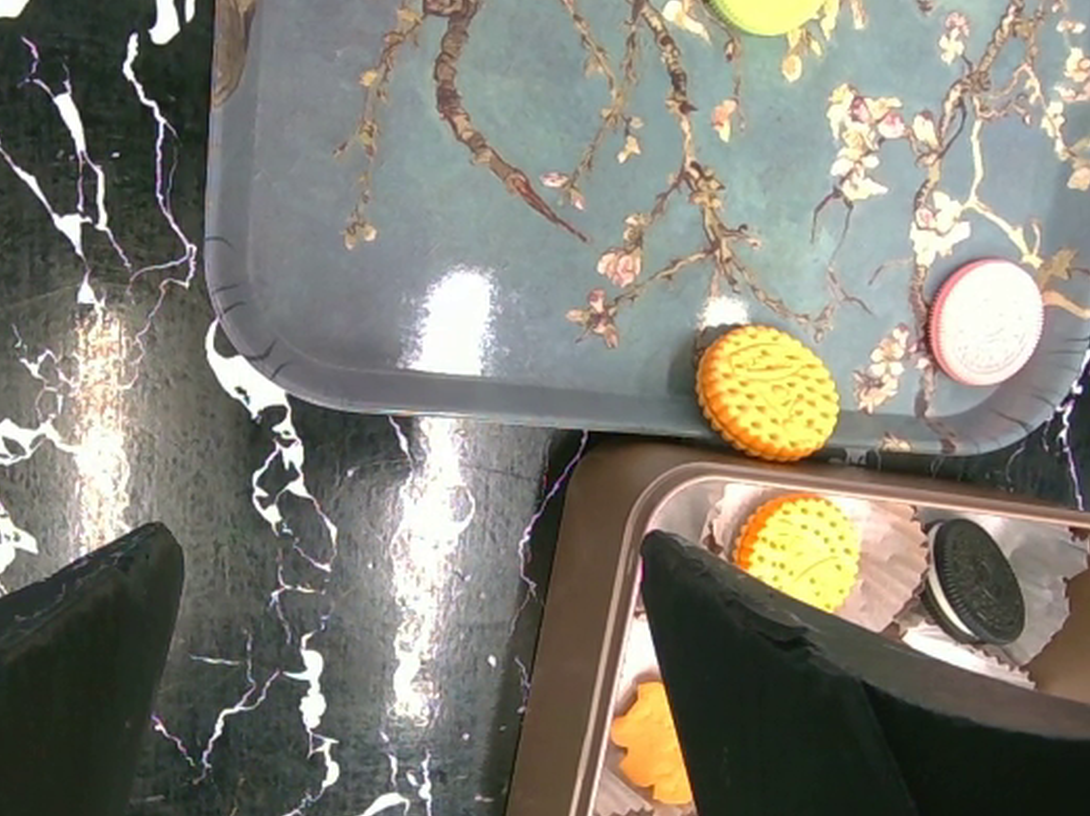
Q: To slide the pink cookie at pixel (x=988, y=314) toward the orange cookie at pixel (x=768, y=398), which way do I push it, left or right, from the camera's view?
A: Left
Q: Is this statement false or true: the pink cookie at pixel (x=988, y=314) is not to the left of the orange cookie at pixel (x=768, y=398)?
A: True
